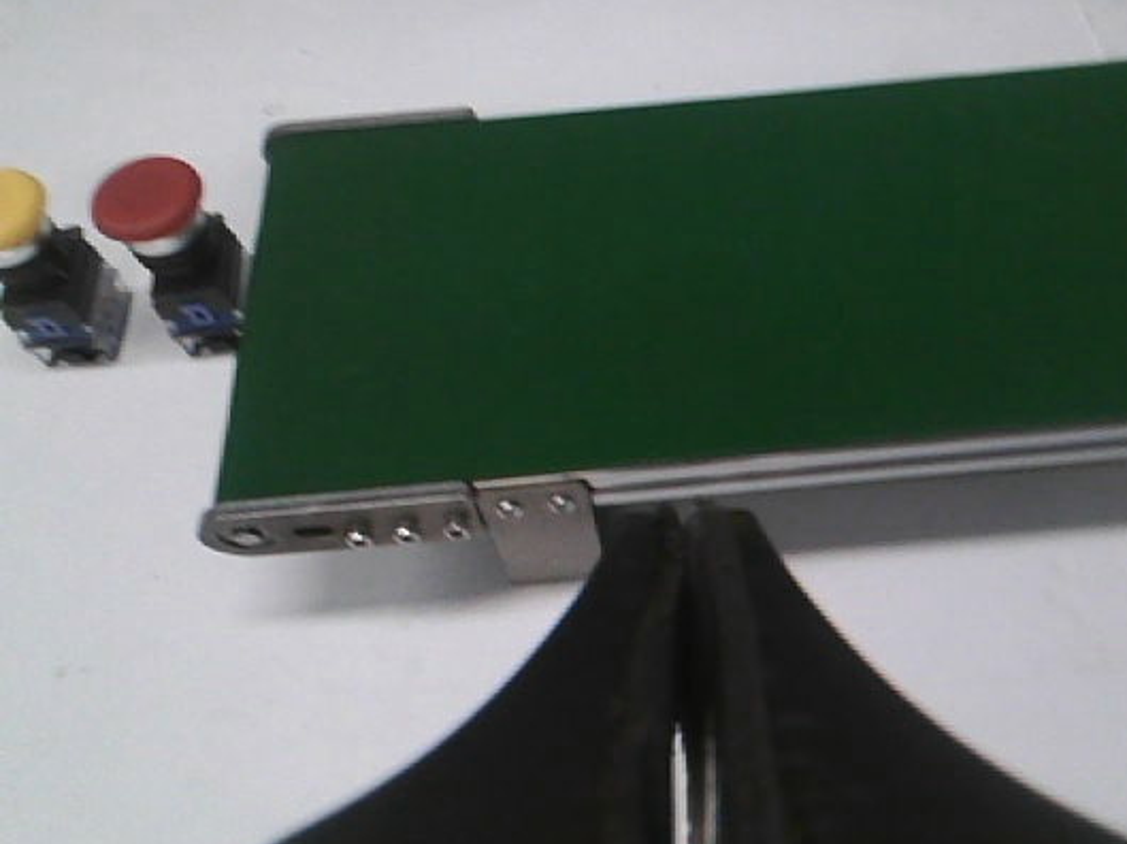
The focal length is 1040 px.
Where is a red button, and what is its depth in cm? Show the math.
Pixel: (156, 201)
Edge pixels: (92, 200), (201, 200)
Size in the image = 201 − 92 = 109 px
True size ≈ 3.8 cm
Depth = focal length × true size / size in the image = 1040 × 3.8 / 109 = 36.3 cm
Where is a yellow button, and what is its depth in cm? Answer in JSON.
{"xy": [18, 209], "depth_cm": 37.1}
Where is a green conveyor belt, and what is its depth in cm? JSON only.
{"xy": [810, 261], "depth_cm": 35.3}
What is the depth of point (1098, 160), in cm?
37.4
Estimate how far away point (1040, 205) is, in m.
0.364
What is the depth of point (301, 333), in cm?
34.3
